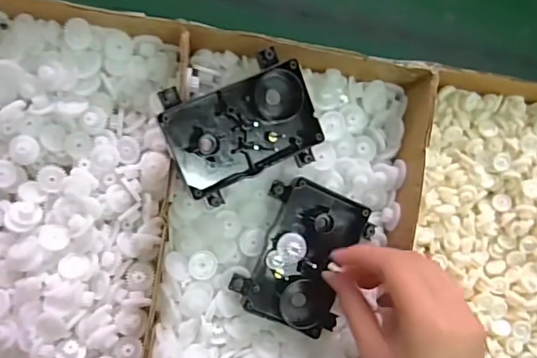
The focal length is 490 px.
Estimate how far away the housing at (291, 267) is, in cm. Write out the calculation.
Edge pixels: (330, 190), (273, 321)
Physical size ≈ 10.4 cm
Size in the image = sqrt((330 - 273)^2 + (321 - 190)^2) = 143 px
Depth = focal length * physical size / size in the image = 490 * 10.4 / 143 = 35.6 cm
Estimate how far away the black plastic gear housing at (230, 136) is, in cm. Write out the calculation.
Edge pixels: (171, 157), (311, 101)
Physical size ≈ 10.2 cm
Size in the image = sqrt((311 - 171)^2 + (157 - 101)^2) = 151 px
Depth = focal length * physical size / size in the image = 490 * 10.2 / 151 = 33.1 cm
